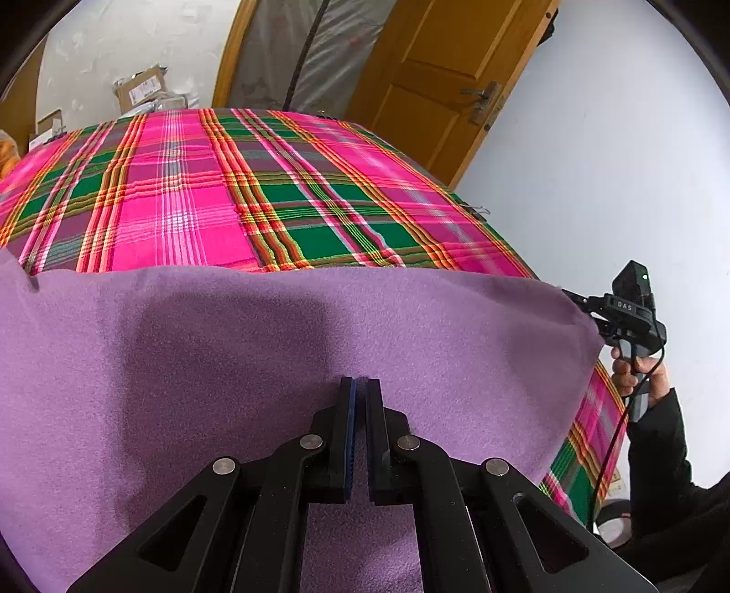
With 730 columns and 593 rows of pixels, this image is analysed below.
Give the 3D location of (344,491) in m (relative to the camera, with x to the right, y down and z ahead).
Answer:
(-0.005, 0.046, 0.062)

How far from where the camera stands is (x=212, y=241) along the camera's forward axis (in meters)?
0.16

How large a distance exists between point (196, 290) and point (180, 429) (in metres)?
0.07

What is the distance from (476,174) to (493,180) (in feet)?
0.32

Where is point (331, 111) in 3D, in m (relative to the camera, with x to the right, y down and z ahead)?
(-0.194, -1.253, 1.410)

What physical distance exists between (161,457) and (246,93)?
1.68 m

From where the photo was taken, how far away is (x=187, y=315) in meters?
0.12

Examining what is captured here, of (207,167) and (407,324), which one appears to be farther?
(207,167)

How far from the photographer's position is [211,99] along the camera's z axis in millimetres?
832

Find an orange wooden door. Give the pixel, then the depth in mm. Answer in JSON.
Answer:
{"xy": [438, 77], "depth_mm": 815}

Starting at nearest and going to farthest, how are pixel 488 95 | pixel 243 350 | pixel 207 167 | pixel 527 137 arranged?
pixel 243 350 < pixel 207 167 < pixel 488 95 < pixel 527 137

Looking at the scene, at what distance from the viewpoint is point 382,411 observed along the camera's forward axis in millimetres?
96

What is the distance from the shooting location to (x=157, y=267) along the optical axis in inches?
4.88

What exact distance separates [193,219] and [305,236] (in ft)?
0.28

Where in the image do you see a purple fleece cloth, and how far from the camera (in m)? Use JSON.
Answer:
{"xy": [228, 365], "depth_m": 0.111}

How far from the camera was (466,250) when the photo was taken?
0.928ft

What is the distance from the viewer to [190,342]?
0.11m

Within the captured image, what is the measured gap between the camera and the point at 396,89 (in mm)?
1036

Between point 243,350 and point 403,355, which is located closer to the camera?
point 243,350
